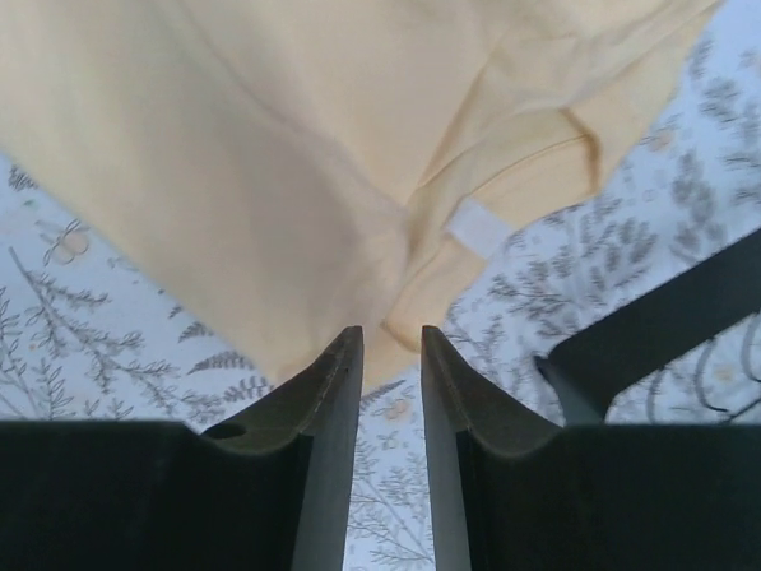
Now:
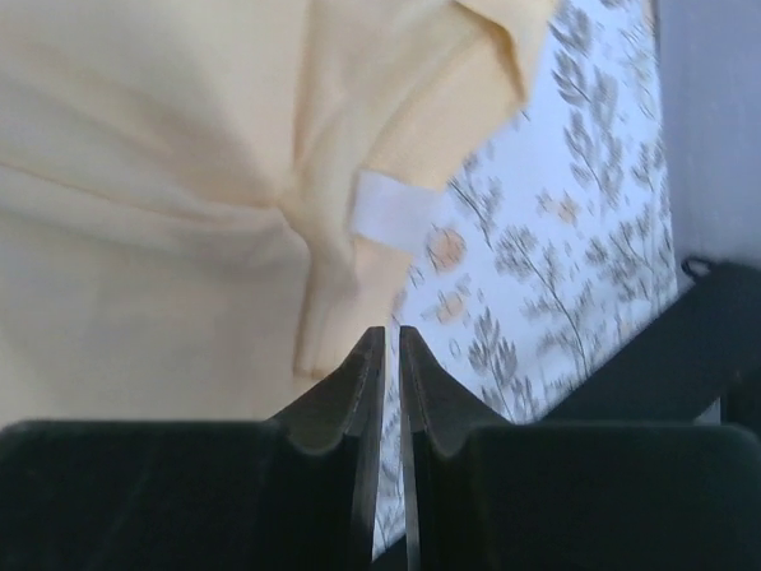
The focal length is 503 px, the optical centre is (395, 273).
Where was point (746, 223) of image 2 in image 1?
out of view
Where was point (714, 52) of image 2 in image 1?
out of view
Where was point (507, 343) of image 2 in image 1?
[706, 185]
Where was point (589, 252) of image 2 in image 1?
out of view
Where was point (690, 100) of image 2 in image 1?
out of view
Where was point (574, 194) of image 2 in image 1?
out of view
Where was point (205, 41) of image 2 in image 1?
out of view
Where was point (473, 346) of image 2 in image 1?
[676, 180]
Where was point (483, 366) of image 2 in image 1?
[683, 202]
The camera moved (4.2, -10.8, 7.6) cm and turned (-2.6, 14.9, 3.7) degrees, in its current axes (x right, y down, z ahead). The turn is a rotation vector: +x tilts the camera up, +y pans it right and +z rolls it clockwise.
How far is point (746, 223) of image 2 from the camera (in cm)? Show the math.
Same point in image 1: out of view, so can't triangulate
Depth by eye: about 26.8 cm
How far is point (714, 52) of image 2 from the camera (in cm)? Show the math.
Same point in image 1: out of view, so can't triangulate
Depth by eye: about 23.5 cm
